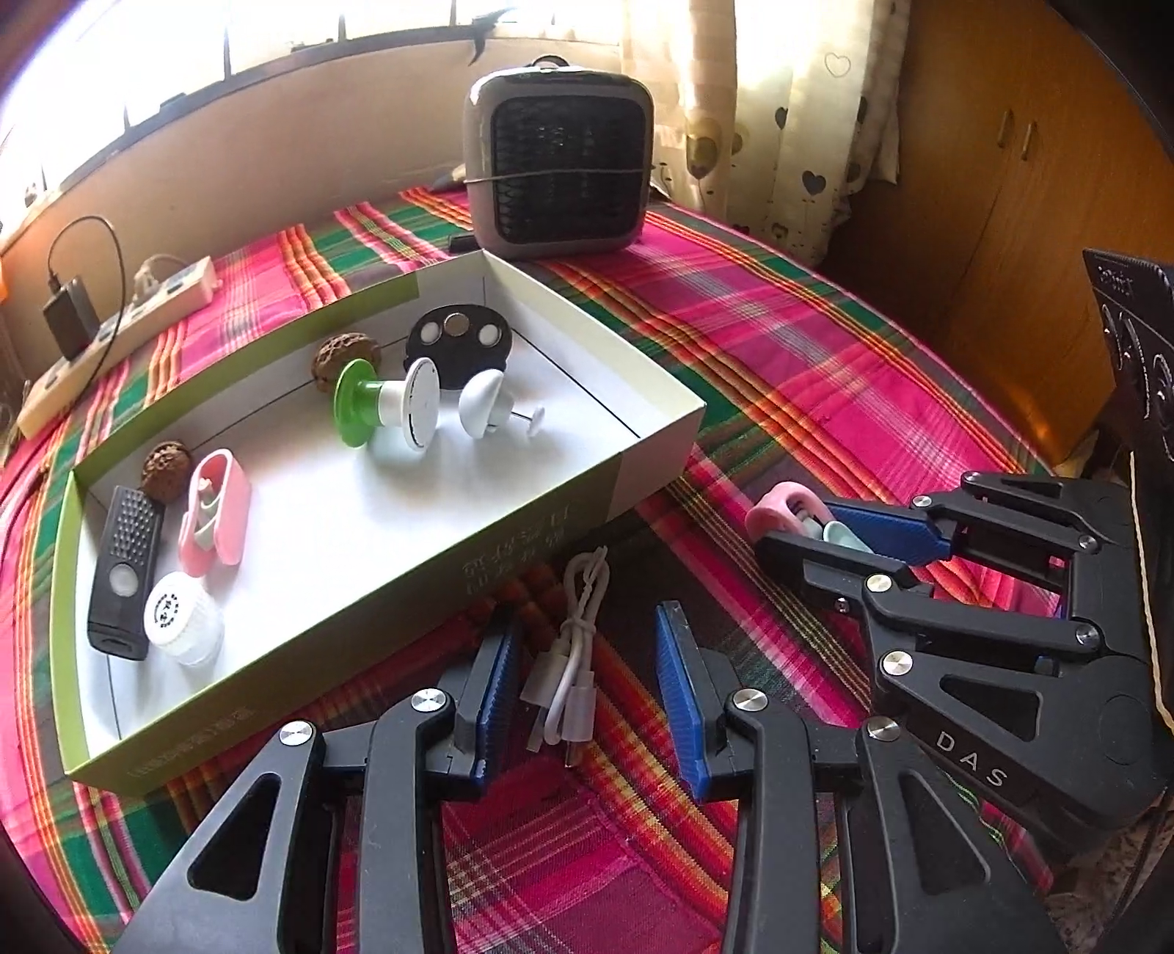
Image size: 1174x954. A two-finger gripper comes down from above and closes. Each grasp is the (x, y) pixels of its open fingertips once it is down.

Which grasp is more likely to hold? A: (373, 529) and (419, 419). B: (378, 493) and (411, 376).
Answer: B

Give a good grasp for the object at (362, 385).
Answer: [[411, 481], [446, 385]]

